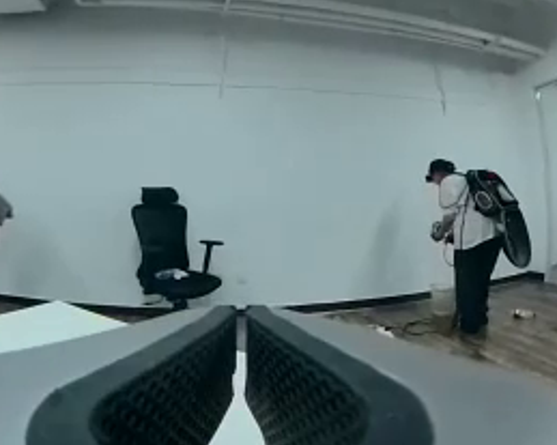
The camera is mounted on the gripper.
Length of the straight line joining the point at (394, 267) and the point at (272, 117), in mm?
1907 mm
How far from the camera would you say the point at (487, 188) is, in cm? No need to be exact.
233 cm
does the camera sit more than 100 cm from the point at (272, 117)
yes
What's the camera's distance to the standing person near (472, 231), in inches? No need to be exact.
95 in
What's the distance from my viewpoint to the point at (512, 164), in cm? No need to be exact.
359 cm
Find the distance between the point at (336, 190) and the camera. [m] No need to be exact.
3.04 m
